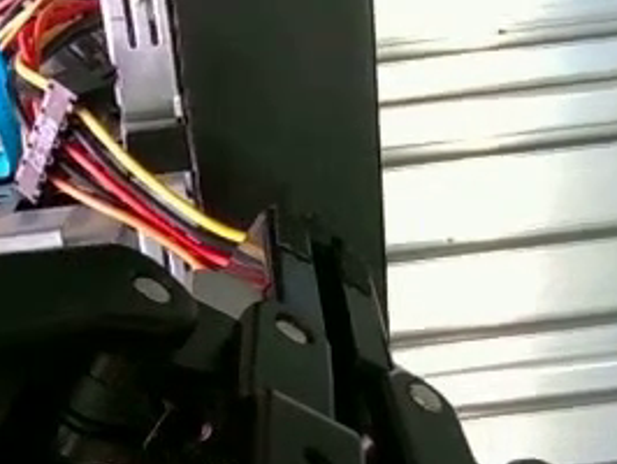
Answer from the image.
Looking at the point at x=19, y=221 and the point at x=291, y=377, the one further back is the point at x=19, y=221.
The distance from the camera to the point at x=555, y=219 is 379 mm.
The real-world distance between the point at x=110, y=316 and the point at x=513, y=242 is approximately 298 mm.
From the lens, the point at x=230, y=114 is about 173 mm away.
